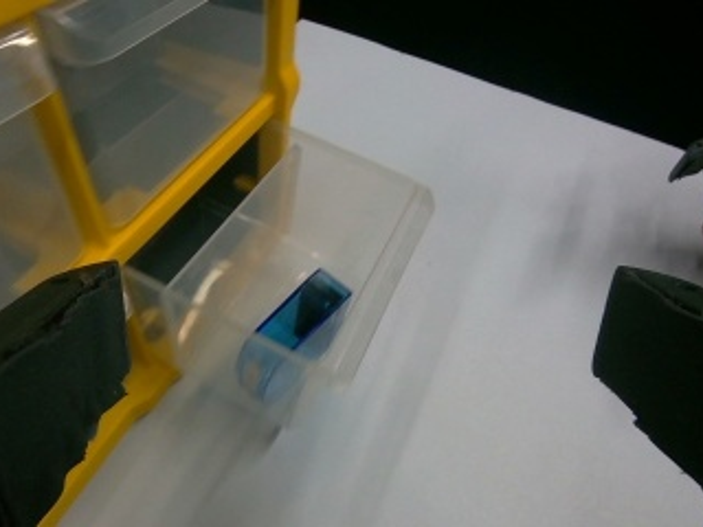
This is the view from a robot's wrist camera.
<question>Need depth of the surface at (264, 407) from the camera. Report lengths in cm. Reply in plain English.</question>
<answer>The camera is 23.3 centimeters from the surface at (264, 407).</answer>
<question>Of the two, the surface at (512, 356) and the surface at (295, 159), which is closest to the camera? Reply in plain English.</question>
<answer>I'd say the surface at (295, 159).</answer>
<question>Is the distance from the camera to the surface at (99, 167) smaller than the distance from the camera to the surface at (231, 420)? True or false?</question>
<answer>True</answer>
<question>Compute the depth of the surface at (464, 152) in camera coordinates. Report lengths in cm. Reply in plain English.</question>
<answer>The depth is 43.9 centimeters.</answer>
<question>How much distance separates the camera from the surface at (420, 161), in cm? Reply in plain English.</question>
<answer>That's 42.1 centimeters.</answer>
